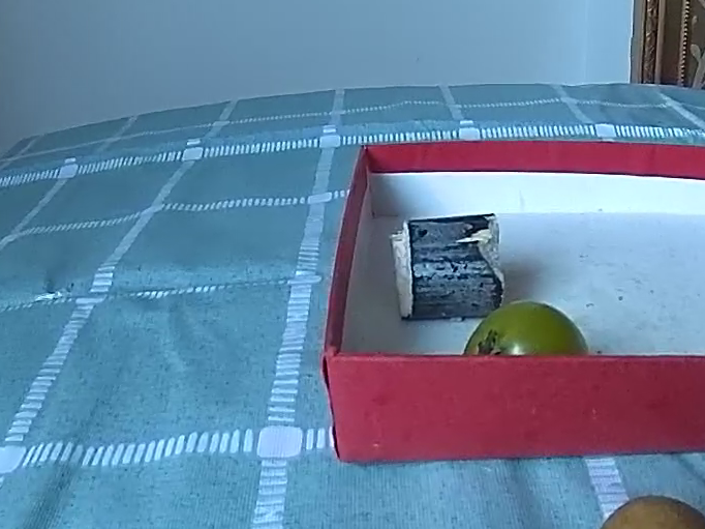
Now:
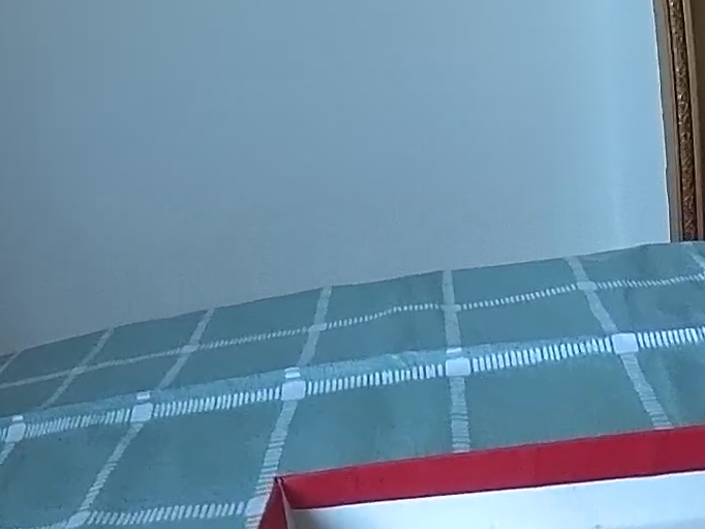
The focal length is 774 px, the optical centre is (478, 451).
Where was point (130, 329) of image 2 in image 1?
[156, 115]
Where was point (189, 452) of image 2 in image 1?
[246, 173]
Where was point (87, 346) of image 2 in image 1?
[116, 125]
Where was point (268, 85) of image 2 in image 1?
out of view
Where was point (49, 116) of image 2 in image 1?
out of view
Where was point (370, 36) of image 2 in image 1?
out of view
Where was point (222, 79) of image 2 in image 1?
out of view
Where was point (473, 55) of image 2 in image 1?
out of view
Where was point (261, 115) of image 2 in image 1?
out of view
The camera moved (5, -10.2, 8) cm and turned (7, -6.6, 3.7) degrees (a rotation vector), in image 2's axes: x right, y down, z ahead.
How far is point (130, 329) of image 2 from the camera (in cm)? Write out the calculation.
Same point in image 1: (156, 115)
Lens distortion: too large to triangulate
Depth by eye ≈ 55.6 cm
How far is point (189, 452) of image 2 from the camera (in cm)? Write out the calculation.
Same point in image 1: (246, 173)
Lens distortion: too large to triangulate
Depth by eye ≈ 36.7 cm
